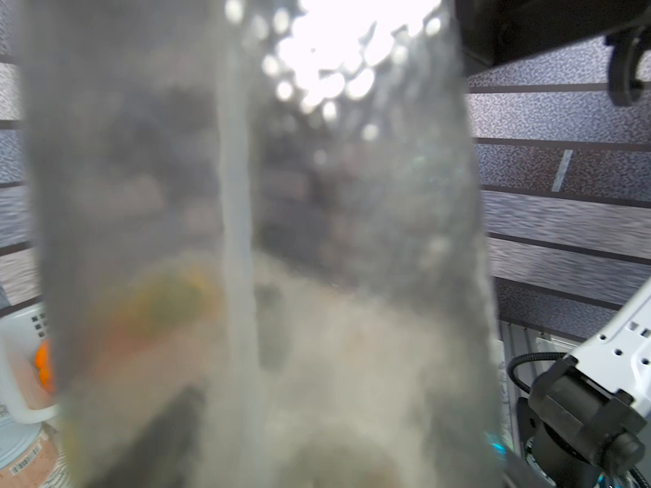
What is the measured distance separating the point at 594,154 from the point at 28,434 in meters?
0.91

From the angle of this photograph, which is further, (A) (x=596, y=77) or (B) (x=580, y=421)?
(A) (x=596, y=77)

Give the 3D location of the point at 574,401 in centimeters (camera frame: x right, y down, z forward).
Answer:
(25.7, 15.3, 29.9)

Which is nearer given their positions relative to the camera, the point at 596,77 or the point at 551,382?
the point at 551,382

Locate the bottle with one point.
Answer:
(254, 253)

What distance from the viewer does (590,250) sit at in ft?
1.79

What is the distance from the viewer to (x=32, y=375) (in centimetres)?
38.6

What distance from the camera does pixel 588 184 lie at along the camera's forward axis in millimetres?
515

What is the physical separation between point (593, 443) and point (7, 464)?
0.61m

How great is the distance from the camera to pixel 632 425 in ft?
0.89

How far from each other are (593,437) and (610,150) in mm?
443

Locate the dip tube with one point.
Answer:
[237, 212]

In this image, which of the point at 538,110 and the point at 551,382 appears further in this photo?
the point at 538,110

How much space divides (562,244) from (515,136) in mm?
217

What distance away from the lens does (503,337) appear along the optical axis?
605 mm

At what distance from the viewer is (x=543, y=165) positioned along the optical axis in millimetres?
533

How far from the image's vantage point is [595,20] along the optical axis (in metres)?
0.11

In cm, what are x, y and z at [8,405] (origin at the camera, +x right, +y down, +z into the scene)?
(-36.1, 17.2, 29.1)

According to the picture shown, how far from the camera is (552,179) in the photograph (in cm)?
53.4
